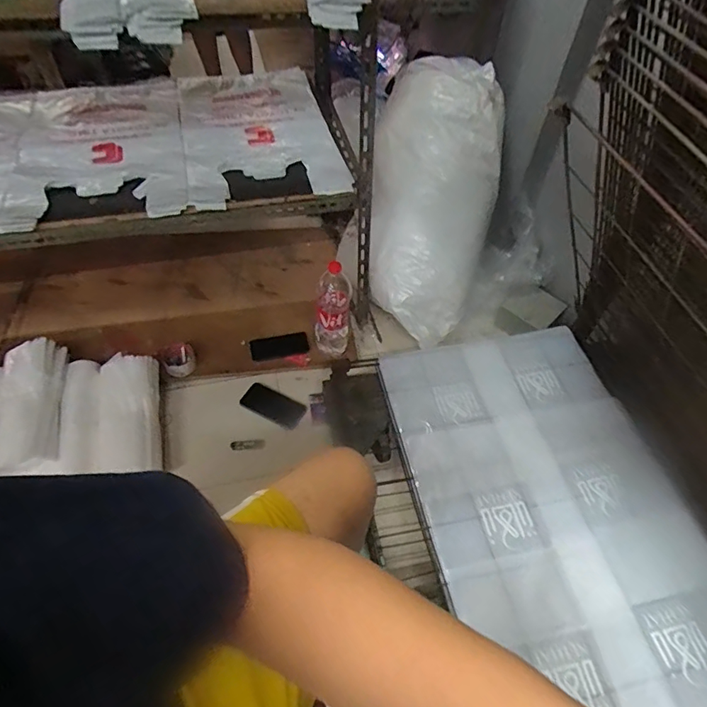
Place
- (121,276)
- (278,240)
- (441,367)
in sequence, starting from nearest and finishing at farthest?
1. (441,367)
2. (121,276)
3. (278,240)

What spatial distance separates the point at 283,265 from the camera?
4.945 feet

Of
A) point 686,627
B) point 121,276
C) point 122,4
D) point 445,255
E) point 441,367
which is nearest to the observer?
point 122,4

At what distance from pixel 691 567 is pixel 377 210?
3.396ft

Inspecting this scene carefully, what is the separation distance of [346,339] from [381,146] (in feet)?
1.728

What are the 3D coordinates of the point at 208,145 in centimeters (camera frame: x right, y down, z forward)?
(-32.9, -47.3, 108.0)

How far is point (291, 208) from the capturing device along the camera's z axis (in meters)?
1.054

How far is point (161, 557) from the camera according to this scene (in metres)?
0.235

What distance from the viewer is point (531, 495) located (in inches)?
36.62

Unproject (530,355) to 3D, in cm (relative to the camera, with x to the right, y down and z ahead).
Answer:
(42.3, 0.4, 112.4)

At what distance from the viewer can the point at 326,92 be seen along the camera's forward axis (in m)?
1.310

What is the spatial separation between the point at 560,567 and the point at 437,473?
0.269 m

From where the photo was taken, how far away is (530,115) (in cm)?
130.5

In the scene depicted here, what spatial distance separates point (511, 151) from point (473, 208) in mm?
303

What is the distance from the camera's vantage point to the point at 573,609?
0.795m

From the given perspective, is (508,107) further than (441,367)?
Yes

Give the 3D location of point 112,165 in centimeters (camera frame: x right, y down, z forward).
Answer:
(-53.0, -41.6, 105.3)

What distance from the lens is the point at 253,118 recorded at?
1.169m

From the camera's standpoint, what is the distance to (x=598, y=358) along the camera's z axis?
1145mm

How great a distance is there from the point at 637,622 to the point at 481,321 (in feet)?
2.690

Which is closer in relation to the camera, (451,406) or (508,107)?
(451,406)

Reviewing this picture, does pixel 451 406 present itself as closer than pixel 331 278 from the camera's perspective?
Yes

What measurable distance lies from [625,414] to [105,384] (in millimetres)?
1194
